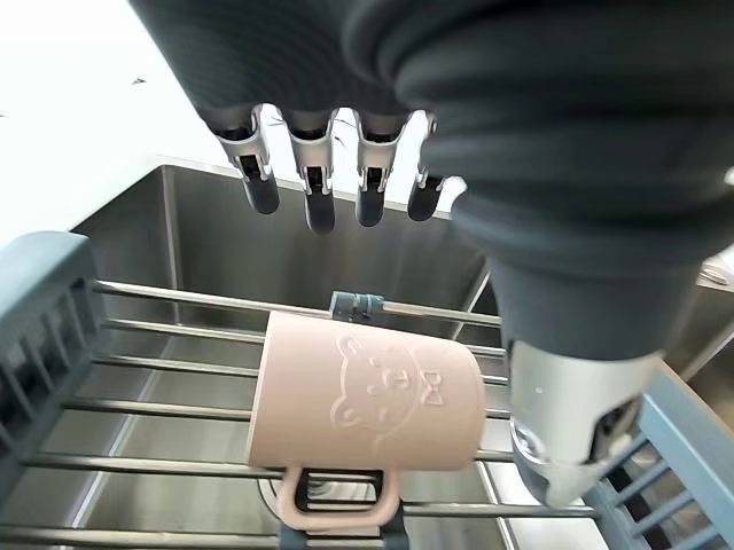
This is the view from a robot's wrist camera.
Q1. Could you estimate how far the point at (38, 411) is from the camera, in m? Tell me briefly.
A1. Looking through the camera, the point at (38, 411) is about 0.193 m away.

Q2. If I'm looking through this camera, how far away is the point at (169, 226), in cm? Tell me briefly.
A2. In this image, the depth of the point at (169, 226) is roughly 36.0 cm.

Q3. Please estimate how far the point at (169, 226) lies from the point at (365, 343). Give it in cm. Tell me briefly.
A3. As the crow flies, the point at (169, 226) to the point at (365, 343) is 28.4 cm.

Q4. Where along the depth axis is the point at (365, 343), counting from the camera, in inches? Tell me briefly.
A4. The estimated depth of the point at (365, 343) from the camera is 7.1 in.

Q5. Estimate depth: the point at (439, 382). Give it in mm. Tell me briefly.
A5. The estimated depth of the point at (439, 382) from the camera is 181 mm.

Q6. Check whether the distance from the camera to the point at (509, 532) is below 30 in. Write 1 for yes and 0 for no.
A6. 1

